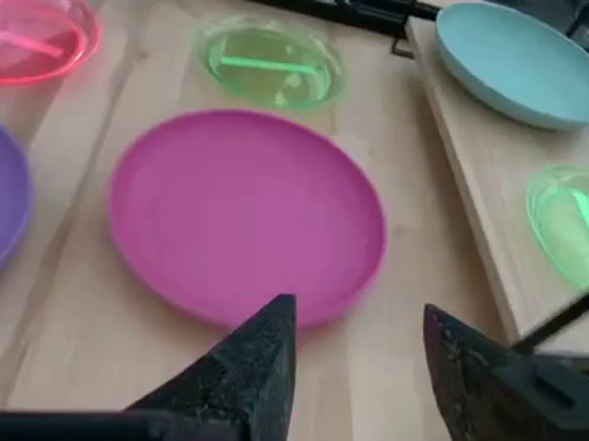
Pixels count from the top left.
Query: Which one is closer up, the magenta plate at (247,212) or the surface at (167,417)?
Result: Closer: the surface at (167,417)
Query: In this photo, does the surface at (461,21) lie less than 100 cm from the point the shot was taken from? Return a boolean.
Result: true
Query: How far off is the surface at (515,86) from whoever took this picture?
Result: Close to 48.8 cm.
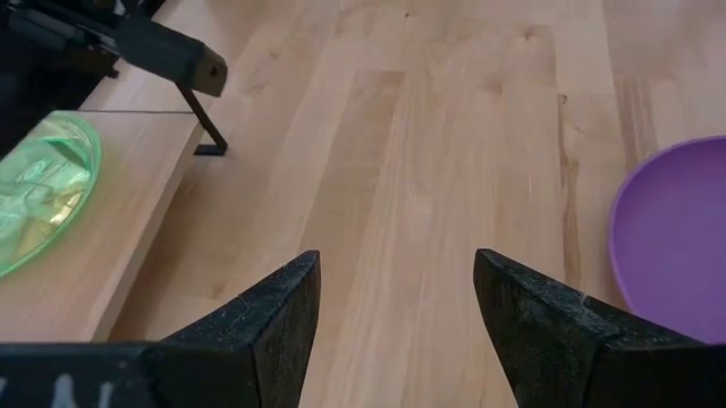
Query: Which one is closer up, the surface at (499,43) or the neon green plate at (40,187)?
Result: Closer: the neon green plate at (40,187)
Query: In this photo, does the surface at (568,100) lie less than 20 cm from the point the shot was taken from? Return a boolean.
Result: false
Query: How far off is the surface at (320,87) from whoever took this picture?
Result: Close to 36.2 cm.
